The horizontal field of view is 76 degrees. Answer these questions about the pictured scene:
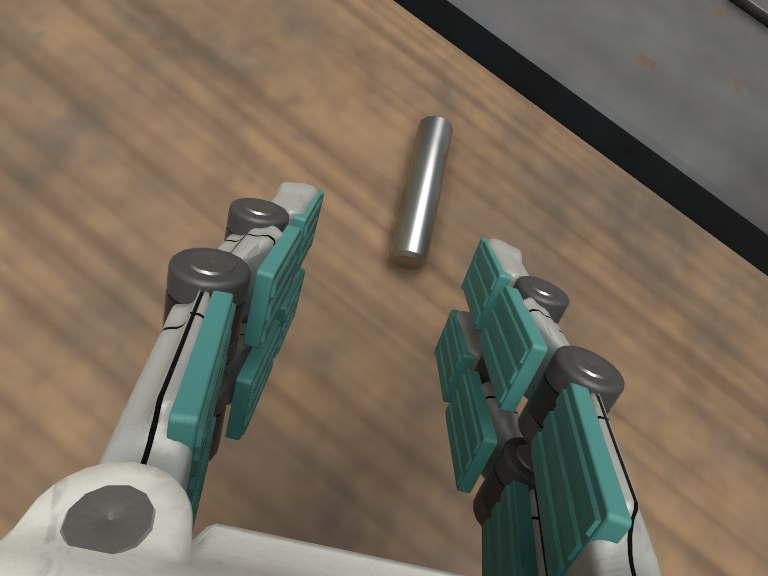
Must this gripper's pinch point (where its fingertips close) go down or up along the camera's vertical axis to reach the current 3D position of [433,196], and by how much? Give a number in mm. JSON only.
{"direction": "up", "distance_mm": 53}

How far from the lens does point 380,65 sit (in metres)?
0.30

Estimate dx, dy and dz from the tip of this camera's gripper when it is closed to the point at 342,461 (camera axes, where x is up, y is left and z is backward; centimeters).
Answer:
(-7.2, 1.8, -7.0)

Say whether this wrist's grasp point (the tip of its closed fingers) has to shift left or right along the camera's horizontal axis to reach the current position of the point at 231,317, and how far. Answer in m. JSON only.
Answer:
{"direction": "left", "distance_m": 0.026}

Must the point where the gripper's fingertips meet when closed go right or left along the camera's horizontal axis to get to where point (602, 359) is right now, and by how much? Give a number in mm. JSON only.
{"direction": "right", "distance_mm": 47}

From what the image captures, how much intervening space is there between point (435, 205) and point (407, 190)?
17mm

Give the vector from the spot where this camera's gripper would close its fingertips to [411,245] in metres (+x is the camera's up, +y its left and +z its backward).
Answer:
(0.026, -0.014, -0.091)

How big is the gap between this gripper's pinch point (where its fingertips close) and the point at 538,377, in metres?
0.05

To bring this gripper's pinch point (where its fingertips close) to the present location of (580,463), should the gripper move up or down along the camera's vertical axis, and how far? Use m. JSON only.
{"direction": "down", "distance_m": 0.023}

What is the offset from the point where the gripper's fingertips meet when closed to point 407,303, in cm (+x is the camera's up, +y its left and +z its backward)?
(-0.2, -1.3, -10.1)

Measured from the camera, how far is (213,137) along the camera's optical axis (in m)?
0.26

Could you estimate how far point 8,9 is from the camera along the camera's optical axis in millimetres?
262

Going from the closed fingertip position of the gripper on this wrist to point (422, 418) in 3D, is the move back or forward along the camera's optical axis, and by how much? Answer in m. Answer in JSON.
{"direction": "forward", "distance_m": 0.083}

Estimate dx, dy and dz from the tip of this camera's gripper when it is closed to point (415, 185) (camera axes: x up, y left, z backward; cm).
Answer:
(5.8, -1.7, -10.5)

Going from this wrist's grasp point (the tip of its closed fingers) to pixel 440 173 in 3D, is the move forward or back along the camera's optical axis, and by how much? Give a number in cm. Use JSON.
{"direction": "forward", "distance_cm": 11.1}

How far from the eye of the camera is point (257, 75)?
0.916 ft

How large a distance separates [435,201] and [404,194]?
0.02 m

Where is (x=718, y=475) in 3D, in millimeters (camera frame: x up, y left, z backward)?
(-96, -171, -252)

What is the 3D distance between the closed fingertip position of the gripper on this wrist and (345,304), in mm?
97

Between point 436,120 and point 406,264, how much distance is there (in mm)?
84
